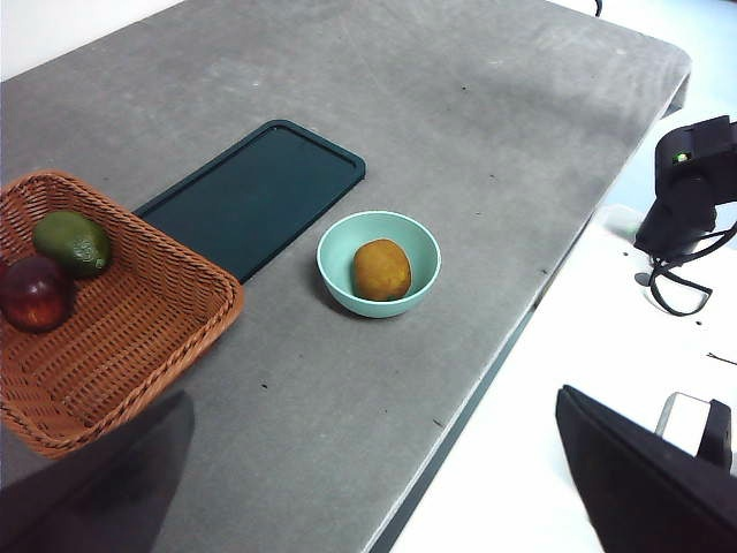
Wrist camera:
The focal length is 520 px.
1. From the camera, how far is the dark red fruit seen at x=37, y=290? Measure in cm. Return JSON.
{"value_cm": 45.1}
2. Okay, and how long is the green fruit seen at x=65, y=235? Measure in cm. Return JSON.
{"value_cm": 7.4}
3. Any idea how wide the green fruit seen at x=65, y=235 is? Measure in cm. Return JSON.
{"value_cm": 4.8}
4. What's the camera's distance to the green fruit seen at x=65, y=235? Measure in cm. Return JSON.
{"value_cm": 49.1}
